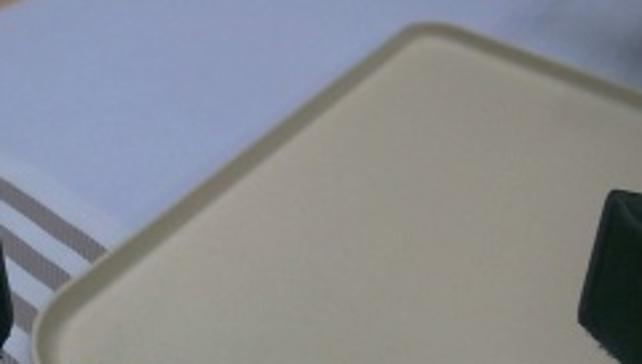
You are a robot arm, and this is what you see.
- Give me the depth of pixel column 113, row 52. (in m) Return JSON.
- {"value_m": 0.415}
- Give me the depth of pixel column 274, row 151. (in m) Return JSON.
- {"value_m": 0.345}
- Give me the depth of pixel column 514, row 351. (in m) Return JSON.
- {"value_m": 0.264}
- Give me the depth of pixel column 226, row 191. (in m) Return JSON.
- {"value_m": 0.316}
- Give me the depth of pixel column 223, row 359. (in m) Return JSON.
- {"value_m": 0.239}
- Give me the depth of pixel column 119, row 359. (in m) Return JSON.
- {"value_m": 0.232}
